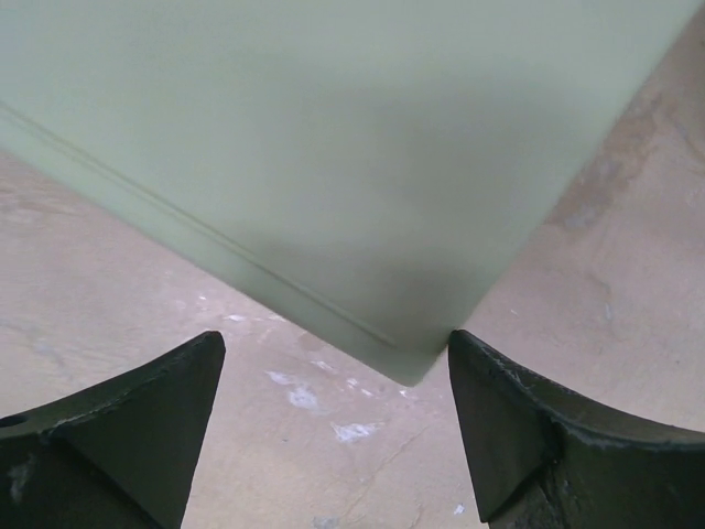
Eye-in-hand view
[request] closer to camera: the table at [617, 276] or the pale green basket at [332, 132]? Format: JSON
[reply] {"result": "pale green basket"}
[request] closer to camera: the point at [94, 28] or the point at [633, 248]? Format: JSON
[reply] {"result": "point at [94, 28]"}
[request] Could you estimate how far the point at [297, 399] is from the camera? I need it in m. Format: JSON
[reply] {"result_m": 0.248}
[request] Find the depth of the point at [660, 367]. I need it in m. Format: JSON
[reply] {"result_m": 0.244}
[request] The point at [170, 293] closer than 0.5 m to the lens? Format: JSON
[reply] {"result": true}
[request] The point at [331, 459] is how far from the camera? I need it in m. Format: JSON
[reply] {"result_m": 0.258}
